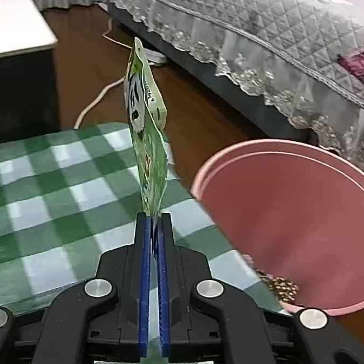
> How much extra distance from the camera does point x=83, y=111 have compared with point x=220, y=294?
About 33.9 in.
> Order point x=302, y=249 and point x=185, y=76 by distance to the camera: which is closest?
Point x=302, y=249.
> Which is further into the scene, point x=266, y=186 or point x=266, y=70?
Point x=266, y=70.
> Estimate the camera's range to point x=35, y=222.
About 9.7 in.
